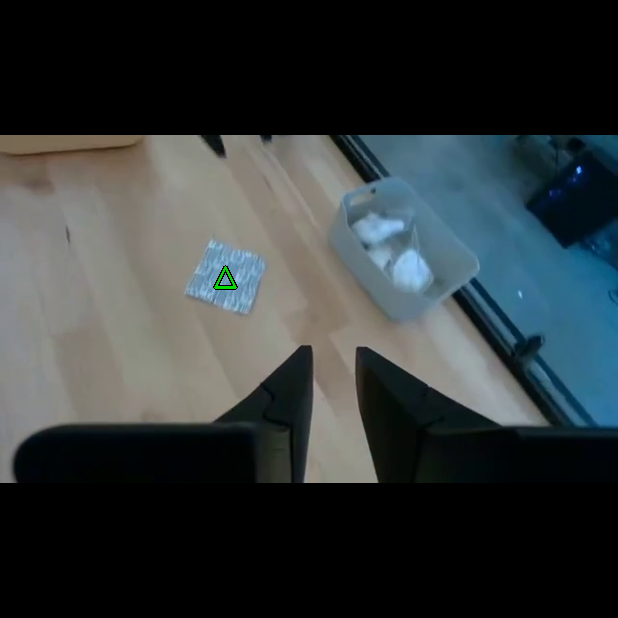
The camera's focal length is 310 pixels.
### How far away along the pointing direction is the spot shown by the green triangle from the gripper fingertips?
30.2 cm

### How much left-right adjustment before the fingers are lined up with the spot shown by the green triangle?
left 11.9 cm

